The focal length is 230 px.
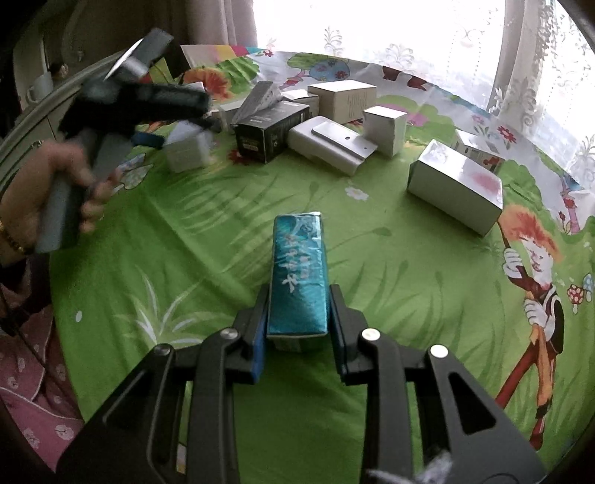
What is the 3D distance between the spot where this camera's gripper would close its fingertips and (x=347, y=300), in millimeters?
26

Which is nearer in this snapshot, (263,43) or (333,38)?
(333,38)

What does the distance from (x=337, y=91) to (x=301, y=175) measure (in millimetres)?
140

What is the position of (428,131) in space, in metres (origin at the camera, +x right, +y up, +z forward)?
(0.192, 0.152, 0.277)

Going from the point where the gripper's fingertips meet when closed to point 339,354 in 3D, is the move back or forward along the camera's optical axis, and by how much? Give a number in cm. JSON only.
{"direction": "back", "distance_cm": 5.5}

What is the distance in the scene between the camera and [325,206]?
17.7cm

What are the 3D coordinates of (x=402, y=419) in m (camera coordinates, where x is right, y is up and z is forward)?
(0.027, -0.048, 0.040)

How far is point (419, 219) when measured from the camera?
16.9 centimetres

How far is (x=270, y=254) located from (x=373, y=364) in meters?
0.098

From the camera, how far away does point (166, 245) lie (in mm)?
154

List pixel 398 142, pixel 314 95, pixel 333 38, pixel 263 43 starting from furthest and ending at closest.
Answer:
pixel 263 43, pixel 333 38, pixel 314 95, pixel 398 142

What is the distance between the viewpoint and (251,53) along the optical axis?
17.31 inches

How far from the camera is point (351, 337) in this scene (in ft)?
0.255

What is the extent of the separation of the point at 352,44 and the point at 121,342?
624 mm

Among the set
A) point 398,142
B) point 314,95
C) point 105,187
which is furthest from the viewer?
point 314,95

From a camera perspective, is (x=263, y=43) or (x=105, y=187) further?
(x=263, y=43)

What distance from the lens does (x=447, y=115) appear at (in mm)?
290

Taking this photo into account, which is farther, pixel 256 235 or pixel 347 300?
pixel 256 235

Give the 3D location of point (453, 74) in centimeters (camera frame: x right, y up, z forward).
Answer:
(31.1, 32.4, 29.9)

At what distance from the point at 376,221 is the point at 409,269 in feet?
0.148

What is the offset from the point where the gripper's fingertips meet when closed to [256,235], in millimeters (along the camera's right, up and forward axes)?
(-32, 35, 29)

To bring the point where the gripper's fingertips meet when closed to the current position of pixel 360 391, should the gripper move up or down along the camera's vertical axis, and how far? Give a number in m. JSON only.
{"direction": "down", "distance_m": 0.043}

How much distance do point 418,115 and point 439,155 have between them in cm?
18.9

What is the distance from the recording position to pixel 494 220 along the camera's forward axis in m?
0.140

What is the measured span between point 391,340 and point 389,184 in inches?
6.28

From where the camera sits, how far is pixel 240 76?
410 mm

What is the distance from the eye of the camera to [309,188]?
7.56 inches
